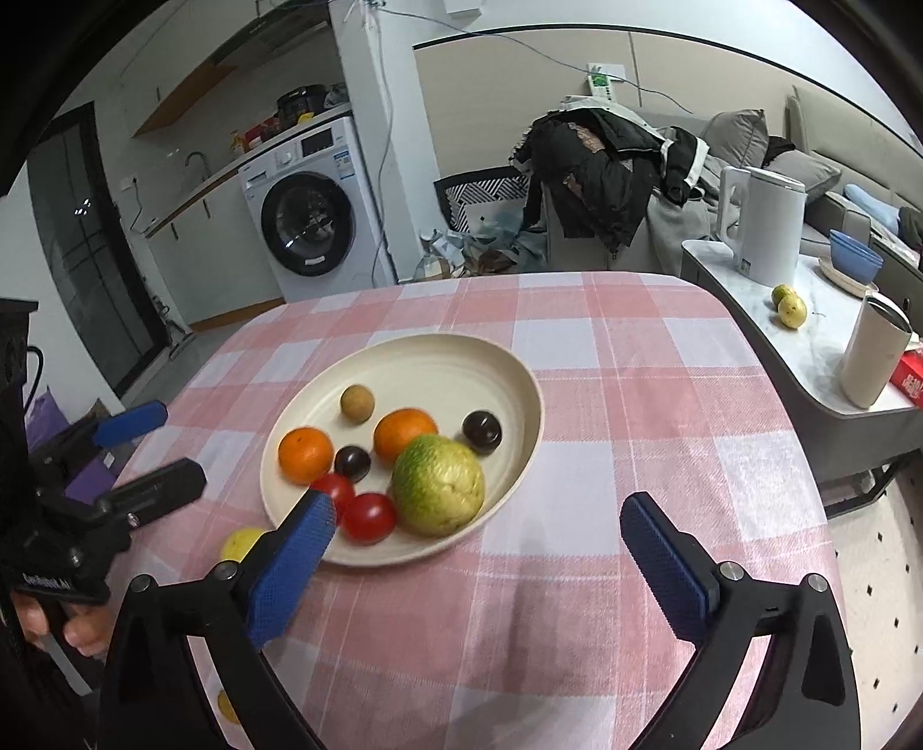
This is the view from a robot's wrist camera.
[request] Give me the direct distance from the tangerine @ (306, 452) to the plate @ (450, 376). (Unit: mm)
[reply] 130 mm
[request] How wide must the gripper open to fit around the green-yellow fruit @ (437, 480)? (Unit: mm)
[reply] 48 mm
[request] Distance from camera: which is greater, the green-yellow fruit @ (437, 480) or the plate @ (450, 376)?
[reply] the plate
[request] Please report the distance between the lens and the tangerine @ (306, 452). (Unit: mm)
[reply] 221 mm
